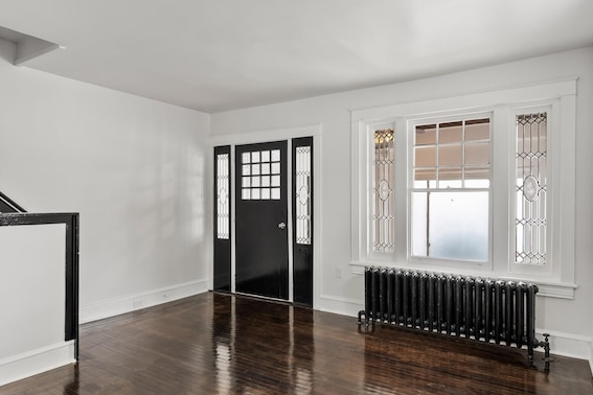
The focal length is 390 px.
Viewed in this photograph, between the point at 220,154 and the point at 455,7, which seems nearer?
the point at 455,7

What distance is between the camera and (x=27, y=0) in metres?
2.72

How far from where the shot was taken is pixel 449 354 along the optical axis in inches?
139

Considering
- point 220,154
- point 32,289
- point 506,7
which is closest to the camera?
point 506,7

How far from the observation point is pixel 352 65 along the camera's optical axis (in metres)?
3.88

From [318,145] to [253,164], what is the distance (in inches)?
45.3

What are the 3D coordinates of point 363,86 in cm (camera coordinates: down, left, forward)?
(-131, -79, 461)

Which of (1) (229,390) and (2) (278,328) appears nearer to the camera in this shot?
(1) (229,390)

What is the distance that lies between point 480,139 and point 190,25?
299 cm

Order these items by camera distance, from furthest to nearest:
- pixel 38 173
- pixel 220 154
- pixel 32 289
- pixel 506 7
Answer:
pixel 220 154
pixel 38 173
pixel 32 289
pixel 506 7

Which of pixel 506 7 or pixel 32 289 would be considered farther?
pixel 32 289

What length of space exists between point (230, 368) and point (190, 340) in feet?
2.77

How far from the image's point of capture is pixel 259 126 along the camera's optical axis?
222 inches

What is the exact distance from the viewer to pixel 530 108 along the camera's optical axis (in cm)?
373

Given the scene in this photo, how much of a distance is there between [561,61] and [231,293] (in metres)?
4.92

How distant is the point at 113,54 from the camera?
3.69m

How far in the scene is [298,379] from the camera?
9.92 ft

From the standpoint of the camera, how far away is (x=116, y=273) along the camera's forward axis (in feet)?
16.0

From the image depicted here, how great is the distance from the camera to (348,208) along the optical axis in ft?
15.9

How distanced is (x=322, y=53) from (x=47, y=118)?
9.96 feet

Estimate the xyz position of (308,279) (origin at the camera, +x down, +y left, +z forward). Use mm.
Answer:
(1085, -154, 5158)

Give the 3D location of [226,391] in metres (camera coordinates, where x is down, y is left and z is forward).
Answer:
(1.41, 0.51, 2.85)

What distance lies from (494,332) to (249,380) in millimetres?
2279
